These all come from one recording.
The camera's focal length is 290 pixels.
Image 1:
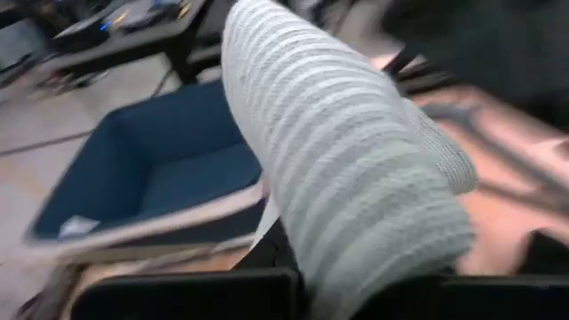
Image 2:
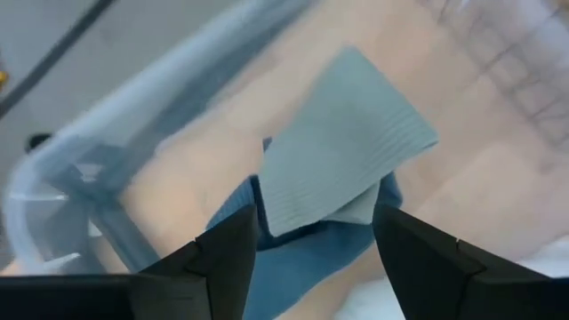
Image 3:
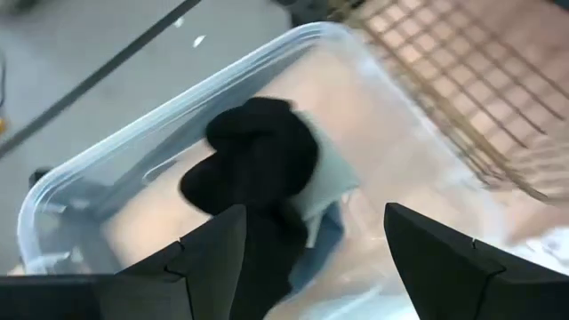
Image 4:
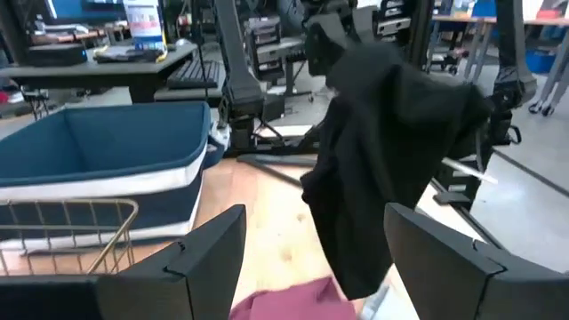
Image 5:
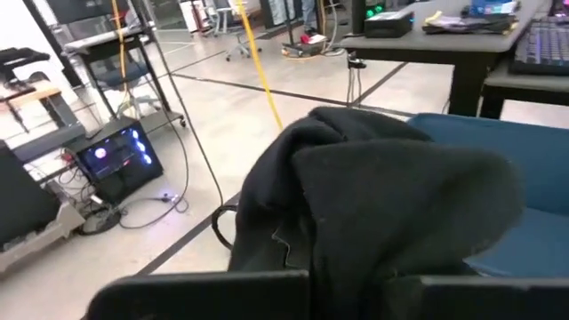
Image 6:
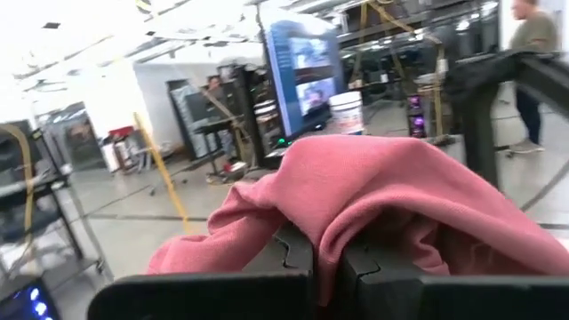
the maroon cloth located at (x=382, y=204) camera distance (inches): 3
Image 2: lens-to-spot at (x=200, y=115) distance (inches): 11
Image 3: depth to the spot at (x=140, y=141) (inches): 8
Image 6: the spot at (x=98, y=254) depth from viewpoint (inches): 112
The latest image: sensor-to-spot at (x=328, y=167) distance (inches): 4
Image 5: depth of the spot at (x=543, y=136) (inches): 16
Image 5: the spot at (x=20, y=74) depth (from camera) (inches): 85
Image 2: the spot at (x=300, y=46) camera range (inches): 11
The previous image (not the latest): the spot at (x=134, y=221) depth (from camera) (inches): 75
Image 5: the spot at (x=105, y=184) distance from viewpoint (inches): 82
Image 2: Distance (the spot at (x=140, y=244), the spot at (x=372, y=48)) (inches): 12
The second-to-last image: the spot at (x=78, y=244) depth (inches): 71
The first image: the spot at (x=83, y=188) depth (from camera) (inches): 16
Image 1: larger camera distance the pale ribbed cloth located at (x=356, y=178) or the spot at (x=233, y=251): spot at (x=233, y=251)
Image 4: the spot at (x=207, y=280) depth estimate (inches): 3
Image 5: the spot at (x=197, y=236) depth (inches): 67
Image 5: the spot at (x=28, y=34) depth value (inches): 100
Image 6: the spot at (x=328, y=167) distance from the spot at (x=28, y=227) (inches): 127
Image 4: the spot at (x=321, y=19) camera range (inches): 10
